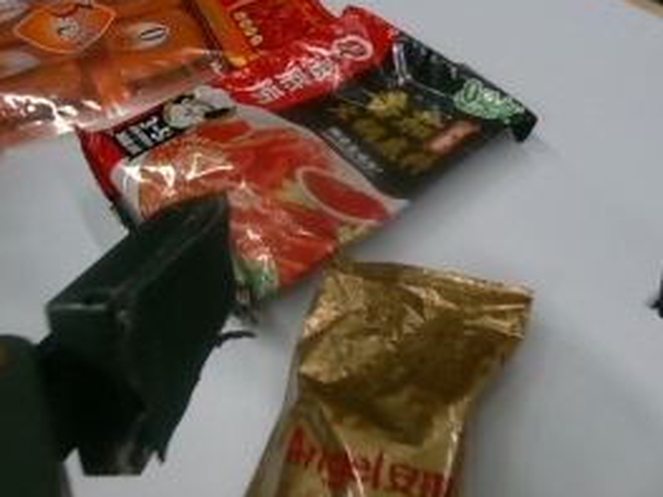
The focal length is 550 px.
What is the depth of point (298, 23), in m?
0.38
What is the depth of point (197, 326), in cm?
7.9
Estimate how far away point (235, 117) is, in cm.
29.1
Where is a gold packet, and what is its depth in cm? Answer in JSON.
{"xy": [409, 336], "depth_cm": 21.8}
